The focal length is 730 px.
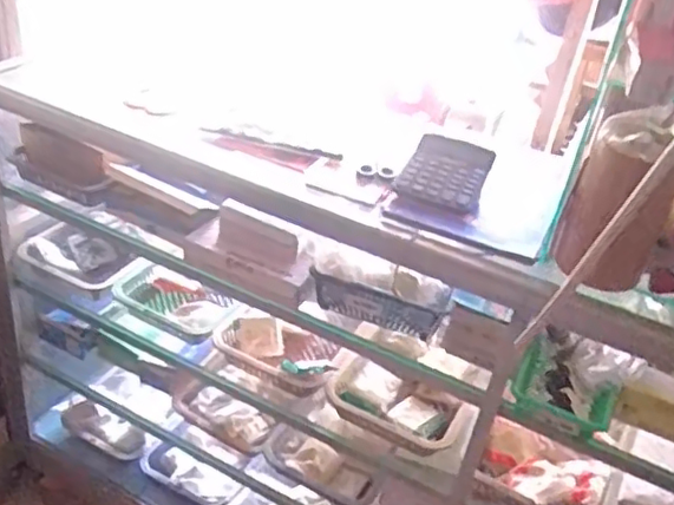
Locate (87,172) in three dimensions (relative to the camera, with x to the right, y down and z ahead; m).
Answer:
(-0.480, -0.153, 1.376)

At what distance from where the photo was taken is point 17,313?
5.345ft

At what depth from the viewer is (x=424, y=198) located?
1.042m

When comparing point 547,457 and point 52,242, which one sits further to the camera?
point 52,242

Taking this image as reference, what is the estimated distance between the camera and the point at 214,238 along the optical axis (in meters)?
1.295

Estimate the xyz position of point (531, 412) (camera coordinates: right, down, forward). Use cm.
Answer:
(26.9, 22.1, 102.3)

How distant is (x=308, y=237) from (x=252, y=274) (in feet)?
0.373

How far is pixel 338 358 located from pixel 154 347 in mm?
436

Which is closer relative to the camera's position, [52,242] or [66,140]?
[66,140]

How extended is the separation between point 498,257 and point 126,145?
26.33 inches

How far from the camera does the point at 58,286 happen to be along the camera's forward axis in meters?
1.579

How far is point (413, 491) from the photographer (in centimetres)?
130.0

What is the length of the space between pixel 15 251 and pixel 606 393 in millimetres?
1206

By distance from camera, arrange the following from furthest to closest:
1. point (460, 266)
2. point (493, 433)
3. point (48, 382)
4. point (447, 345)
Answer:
point (48, 382) > point (493, 433) > point (447, 345) > point (460, 266)

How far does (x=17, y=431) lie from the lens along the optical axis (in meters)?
1.688

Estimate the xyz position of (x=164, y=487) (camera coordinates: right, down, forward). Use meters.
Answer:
(-0.405, 0.553, 1.695)

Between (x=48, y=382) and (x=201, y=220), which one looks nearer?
(x=201, y=220)

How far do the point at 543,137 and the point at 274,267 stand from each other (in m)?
1.585

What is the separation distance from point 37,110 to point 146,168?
233 mm

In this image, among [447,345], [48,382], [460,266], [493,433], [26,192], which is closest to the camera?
[460,266]

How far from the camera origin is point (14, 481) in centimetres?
180.2

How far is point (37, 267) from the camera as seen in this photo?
61.86 inches

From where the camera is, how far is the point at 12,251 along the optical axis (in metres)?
1.550
